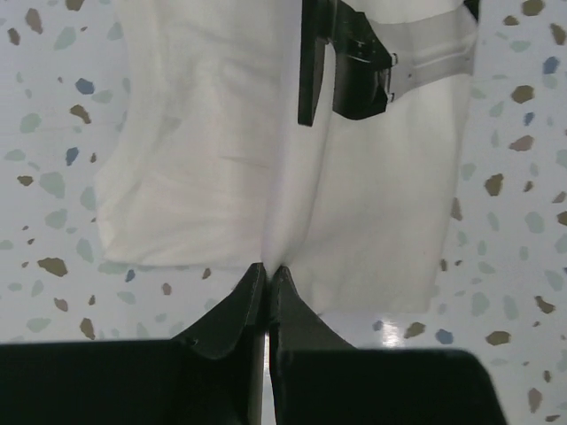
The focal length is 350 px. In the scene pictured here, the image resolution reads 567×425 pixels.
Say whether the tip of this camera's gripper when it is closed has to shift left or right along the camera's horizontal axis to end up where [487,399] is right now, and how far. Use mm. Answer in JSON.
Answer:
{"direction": "right", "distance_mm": 26}

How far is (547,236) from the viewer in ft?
0.94

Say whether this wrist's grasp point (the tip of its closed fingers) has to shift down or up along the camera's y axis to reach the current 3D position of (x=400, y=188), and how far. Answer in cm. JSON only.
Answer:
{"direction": "up", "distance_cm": 4.6}

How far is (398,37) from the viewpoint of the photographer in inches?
9.74

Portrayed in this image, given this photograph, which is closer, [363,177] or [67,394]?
[67,394]

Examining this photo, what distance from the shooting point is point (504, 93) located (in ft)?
0.92

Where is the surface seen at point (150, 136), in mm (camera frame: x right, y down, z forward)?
(-113, -64, 279)

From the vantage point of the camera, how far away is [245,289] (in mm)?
112

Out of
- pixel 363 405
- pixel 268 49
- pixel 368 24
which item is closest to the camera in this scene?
pixel 363 405

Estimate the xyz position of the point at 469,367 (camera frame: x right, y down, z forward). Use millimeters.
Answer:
(17, 15, 33)

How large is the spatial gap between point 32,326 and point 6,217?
92mm

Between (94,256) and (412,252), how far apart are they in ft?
0.85

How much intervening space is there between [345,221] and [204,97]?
151 mm

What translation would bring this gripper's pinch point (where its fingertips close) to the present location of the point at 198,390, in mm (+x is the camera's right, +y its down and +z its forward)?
(-3, -3, -106)

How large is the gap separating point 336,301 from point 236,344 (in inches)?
8.71

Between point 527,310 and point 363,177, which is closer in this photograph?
point 363,177

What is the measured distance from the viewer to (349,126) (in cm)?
25.3

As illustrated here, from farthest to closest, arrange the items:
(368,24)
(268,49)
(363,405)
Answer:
(268,49) > (368,24) > (363,405)

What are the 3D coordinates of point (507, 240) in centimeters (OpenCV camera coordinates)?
(18.2, 2.1, 28.5)

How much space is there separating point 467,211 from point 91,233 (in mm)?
310

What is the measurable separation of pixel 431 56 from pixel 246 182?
169 millimetres

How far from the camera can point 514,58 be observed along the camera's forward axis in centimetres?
28.1

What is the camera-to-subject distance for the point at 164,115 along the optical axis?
27.9 centimetres

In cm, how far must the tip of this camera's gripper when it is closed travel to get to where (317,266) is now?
12.7

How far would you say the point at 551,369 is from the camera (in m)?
0.29

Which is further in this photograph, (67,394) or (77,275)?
(77,275)

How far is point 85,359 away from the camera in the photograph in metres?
0.03
